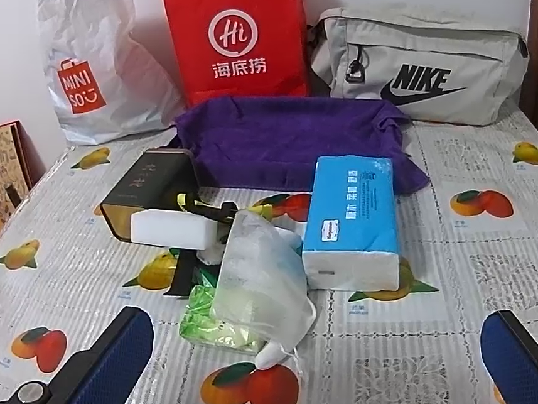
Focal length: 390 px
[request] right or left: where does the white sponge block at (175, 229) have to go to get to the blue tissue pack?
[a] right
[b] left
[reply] [a]
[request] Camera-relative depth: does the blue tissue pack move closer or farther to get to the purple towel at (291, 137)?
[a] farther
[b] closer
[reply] [a]
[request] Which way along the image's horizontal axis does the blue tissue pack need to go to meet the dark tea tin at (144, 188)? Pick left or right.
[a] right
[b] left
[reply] [b]
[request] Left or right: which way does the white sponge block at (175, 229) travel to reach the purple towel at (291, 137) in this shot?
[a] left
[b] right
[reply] [b]
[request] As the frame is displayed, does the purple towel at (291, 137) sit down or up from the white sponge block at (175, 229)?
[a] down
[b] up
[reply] [b]
